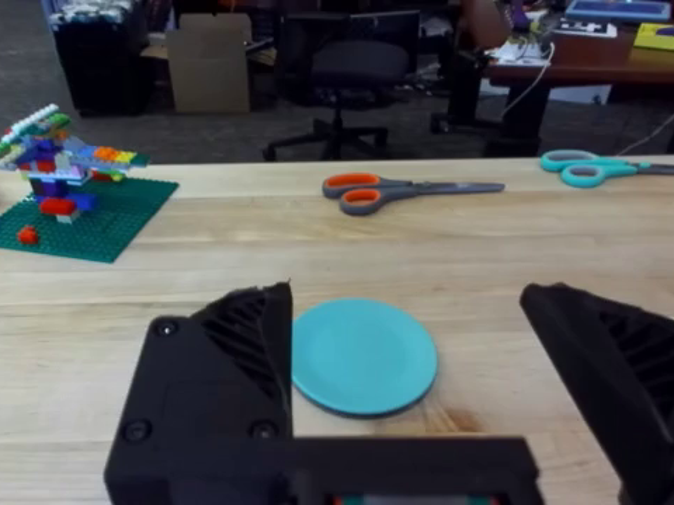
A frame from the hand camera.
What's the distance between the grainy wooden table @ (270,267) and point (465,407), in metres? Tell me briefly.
The 3D distance between the grainy wooden table @ (270,267) and point (465,407) comes to 0.214m.
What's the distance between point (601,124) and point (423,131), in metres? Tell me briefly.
The 3D distance between point (601,124) and point (423,131) comes to 1.024m.
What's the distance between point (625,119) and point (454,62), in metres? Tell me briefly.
The 3D distance between point (625,119) and point (454,62) comes to 1.119m.
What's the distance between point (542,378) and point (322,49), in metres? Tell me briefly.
The 3D distance between point (542,378) and point (322,49) comes to 2.073m.
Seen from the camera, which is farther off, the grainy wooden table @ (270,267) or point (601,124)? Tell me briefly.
Comparing the grainy wooden table @ (270,267) with point (601,124), the object at greater depth is point (601,124).
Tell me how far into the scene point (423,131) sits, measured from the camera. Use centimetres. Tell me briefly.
Relative to the camera, point (423,131) sits at a depth of 303.6cm.
